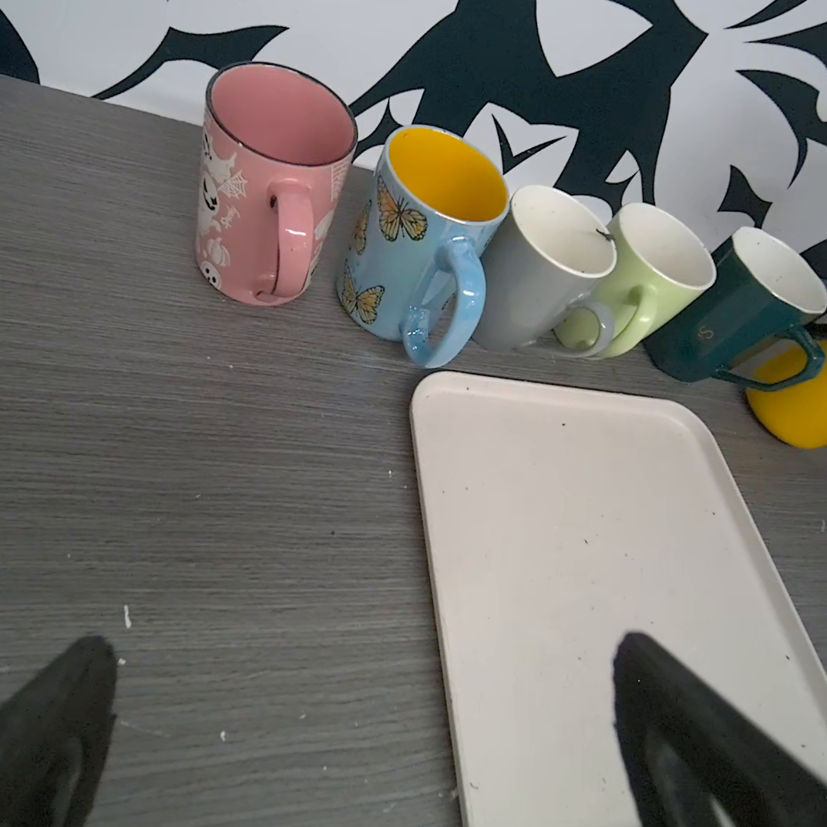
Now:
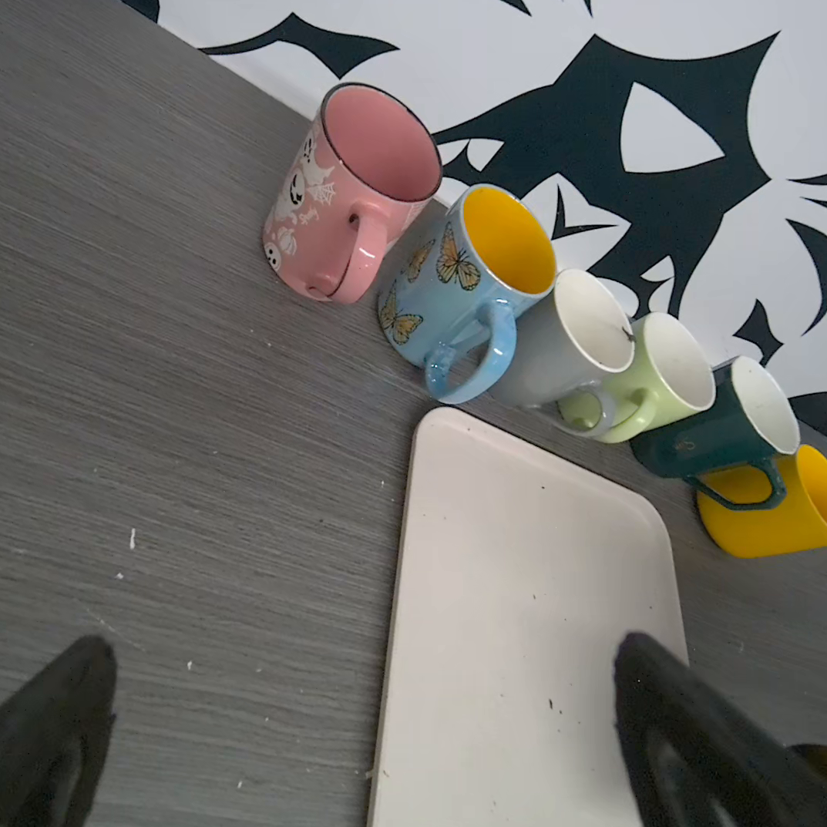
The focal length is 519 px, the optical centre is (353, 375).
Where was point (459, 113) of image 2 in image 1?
[371, 74]
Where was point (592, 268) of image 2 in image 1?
[553, 189]
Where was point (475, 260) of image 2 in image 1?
[417, 204]
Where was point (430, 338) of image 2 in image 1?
[399, 306]
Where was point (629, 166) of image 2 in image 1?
[558, 70]
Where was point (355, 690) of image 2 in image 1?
[416, 704]
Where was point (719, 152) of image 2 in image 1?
[646, 24]
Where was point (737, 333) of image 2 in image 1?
[722, 207]
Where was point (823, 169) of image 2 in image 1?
[758, 5]
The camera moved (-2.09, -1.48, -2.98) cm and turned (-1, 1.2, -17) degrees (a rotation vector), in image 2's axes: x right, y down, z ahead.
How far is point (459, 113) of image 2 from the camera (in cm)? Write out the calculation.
In image 1: (371, 74)
Lens distortion: small, but non-square pixels can throw off triangulation
Estimated depth ≈ 48.9 cm
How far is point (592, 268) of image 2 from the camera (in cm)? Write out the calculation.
In image 1: (553, 189)
Lens distortion: small, but non-square pixels can throw off triangulation
Estimated depth ≈ 60.7 cm
